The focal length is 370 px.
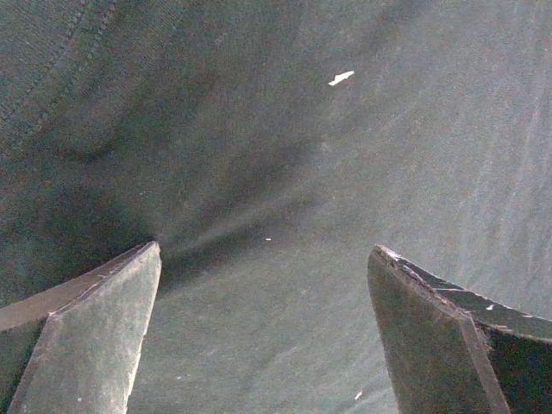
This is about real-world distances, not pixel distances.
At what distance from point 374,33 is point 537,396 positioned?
0.159 meters

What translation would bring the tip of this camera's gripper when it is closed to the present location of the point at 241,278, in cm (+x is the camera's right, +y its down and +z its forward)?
(-1.0, 1.5, 2.9)

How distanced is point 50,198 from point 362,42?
0.477ft

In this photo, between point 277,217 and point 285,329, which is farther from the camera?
point 285,329

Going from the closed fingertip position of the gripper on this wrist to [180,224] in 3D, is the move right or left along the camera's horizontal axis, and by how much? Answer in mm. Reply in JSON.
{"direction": "left", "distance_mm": 31}

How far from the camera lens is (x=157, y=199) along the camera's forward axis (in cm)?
13.8

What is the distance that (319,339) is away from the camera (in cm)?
22.9

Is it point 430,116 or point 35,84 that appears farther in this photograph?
point 430,116

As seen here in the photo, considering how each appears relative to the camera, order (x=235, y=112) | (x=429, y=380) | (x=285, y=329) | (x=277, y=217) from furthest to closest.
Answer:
(x=285, y=329) > (x=277, y=217) > (x=235, y=112) > (x=429, y=380)

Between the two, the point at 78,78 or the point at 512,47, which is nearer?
the point at 78,78

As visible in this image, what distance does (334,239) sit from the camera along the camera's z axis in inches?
8.11

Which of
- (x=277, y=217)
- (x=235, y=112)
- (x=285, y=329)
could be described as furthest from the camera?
(x=285, y=329)

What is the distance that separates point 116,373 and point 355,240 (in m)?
0.146

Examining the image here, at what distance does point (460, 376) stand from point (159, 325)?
12.1 cm

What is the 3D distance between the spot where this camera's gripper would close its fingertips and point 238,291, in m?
0.039

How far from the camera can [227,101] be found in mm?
142

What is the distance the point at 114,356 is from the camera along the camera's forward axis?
0.346 ft

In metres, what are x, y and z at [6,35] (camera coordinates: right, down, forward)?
(-0.076, -0.048, 0.100)

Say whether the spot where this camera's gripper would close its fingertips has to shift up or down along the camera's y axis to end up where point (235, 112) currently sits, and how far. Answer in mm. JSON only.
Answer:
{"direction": "up", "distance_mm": 56}

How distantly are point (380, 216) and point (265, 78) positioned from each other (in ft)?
0.369

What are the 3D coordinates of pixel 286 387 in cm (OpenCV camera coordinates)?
(0.6, 11.1, 22.8)

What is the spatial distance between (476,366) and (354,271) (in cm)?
15.0

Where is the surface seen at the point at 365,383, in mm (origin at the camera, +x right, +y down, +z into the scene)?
(66, 130, 277)

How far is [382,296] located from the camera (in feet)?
0.429

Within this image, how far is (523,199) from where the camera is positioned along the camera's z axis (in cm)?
31.9

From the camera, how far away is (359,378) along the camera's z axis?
10.63 inches

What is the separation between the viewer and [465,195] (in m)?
0.265
